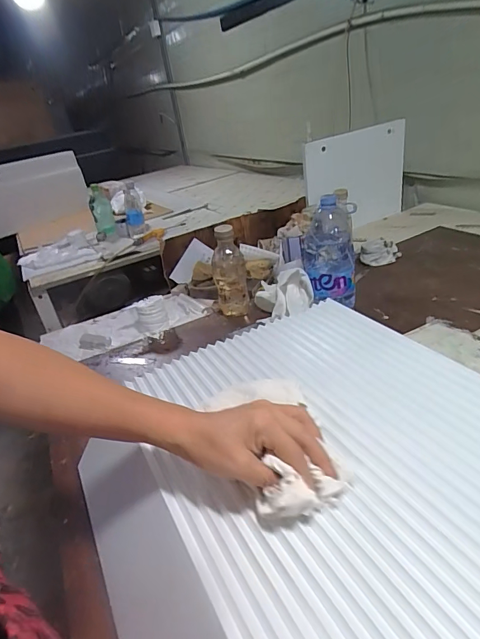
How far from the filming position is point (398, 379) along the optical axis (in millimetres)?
499

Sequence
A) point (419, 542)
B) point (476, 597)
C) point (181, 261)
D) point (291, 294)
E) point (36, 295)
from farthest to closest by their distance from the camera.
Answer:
point (36, 295) > point (181, 261) > point (291, 294) > point (419, 542) > point (476, 597)

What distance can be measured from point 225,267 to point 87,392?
617 millimetres

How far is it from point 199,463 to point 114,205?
2660mm

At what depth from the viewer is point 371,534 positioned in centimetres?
34.6

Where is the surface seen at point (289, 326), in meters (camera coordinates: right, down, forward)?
(0.083, 0.012, 0.680)

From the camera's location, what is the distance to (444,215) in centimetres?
144.6

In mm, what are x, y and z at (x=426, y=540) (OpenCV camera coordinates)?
(155, 184, 336)

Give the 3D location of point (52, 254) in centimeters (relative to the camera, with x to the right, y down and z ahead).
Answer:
(-90.9, -31.7, 196.6)

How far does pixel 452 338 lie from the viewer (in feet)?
1.905

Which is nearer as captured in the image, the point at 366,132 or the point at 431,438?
the point at 431,438

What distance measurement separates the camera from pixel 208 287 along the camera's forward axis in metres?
1.117

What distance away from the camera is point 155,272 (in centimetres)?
178.5

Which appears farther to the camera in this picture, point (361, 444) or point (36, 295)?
point (36, 295)

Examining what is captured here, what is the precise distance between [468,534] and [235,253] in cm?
71.4

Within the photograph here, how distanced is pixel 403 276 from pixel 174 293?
632 mm

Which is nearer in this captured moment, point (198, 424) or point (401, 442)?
point (198, 424)

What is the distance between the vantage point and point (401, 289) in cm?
101.5

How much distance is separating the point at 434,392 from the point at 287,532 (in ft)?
0.792

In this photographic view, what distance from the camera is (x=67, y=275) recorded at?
63.48 inches

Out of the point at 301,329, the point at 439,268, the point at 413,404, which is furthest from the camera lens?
the point at 439,268

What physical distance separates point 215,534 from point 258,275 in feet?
2.857

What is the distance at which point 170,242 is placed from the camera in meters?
1.241
